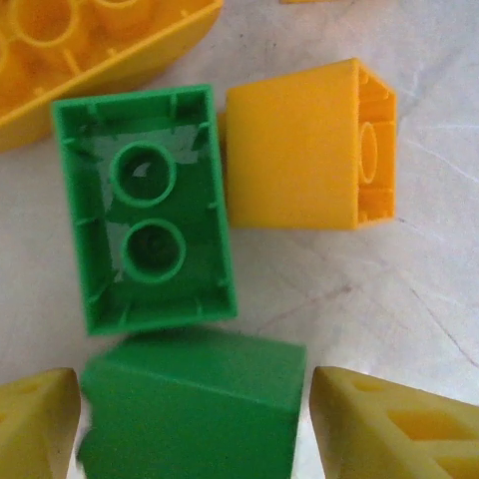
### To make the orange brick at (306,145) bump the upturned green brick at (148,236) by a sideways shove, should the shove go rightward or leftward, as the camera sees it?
leftward

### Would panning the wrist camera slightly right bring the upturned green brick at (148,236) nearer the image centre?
no

